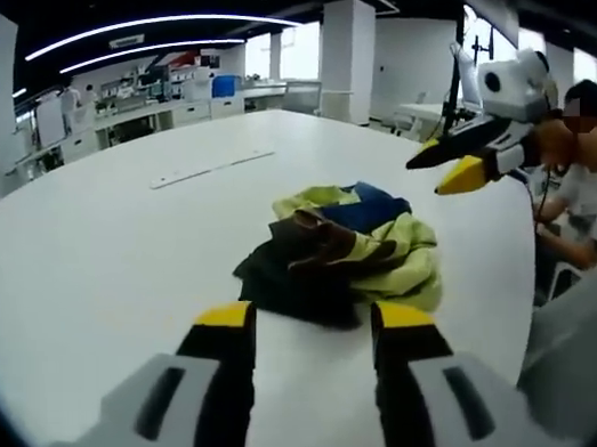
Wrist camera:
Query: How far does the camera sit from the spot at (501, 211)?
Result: 13.4 in
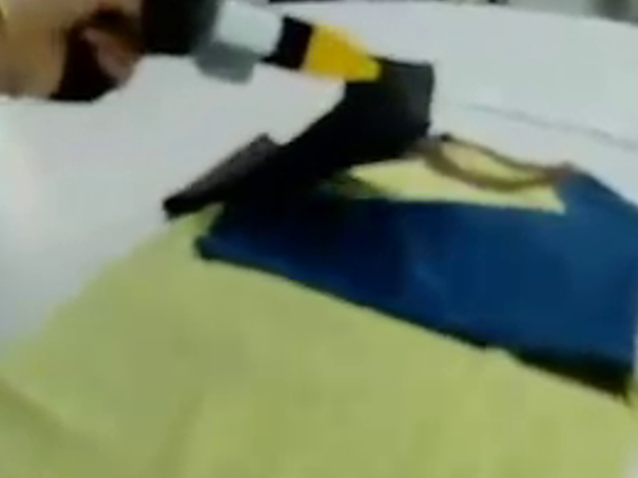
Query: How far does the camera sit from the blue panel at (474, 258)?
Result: 12.2 in
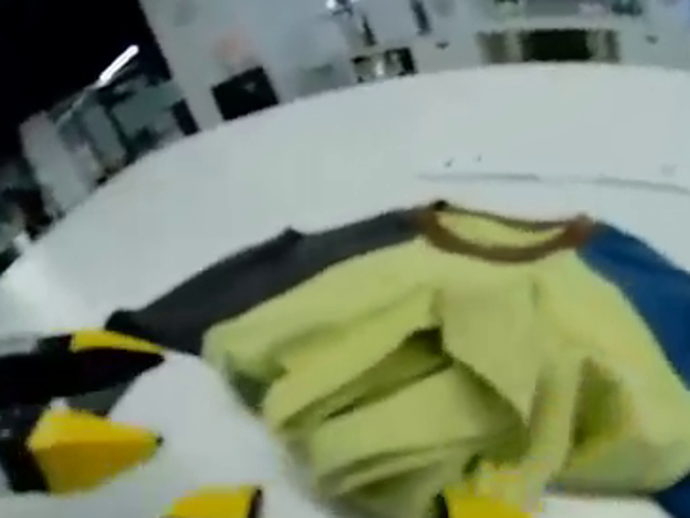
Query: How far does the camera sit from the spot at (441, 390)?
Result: 5.8 in
